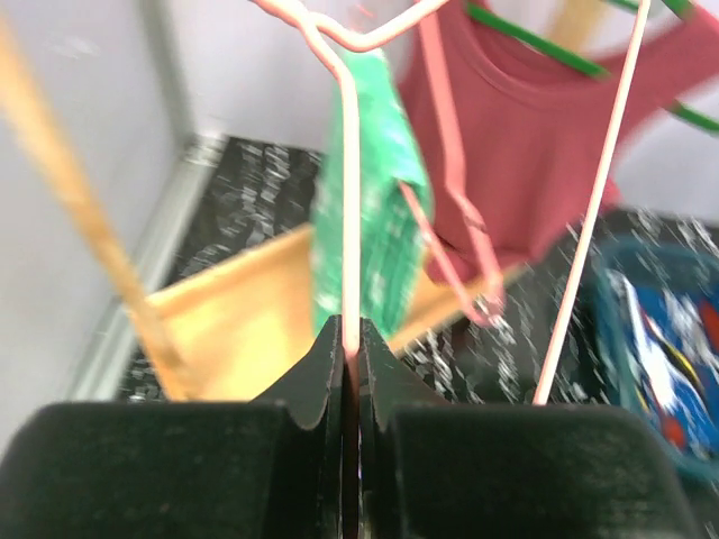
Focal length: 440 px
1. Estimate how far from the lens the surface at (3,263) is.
44.8 centimetres
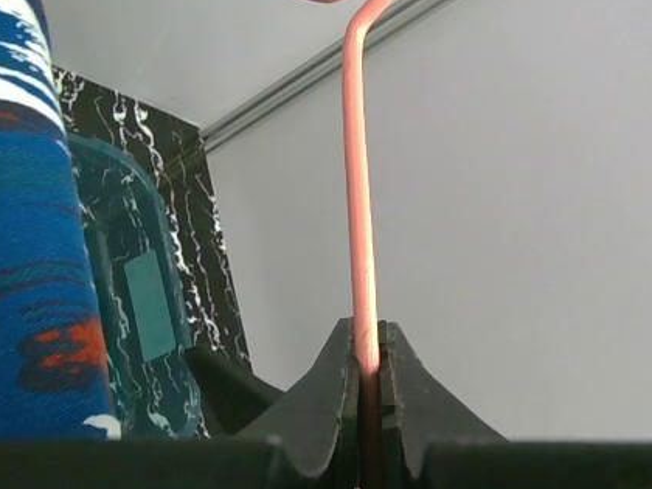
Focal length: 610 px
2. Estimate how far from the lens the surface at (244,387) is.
26.2 centimetres
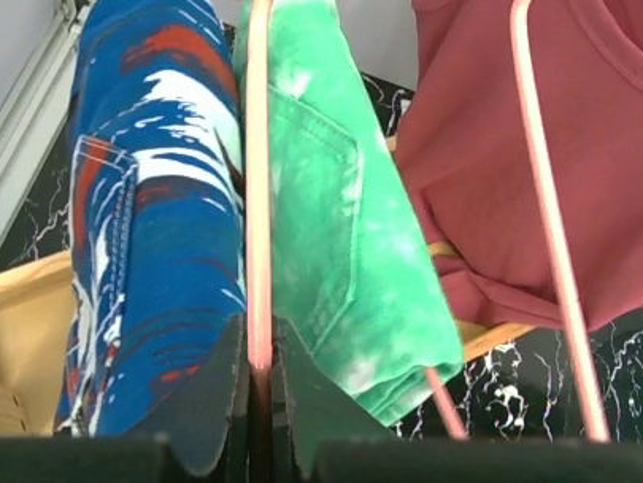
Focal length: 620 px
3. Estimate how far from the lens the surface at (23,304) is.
55.6 centimetres
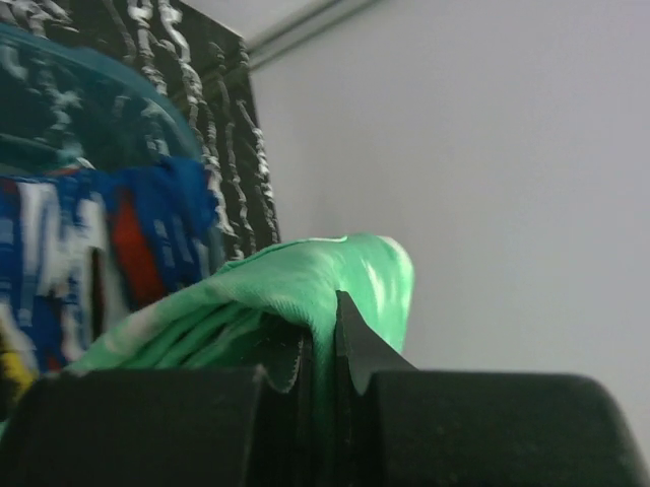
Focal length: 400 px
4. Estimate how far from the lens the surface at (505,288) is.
42.0 centimetres
